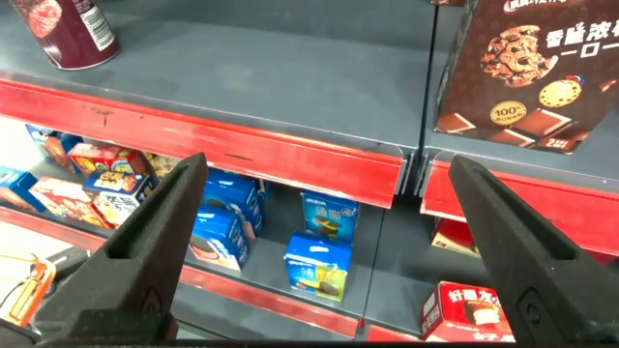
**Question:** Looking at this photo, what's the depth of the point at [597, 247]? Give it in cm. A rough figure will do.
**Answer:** 22

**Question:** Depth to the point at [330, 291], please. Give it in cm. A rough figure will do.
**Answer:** 54

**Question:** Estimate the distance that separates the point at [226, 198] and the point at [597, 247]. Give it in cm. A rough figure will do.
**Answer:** 47

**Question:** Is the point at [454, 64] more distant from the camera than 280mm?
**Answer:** no

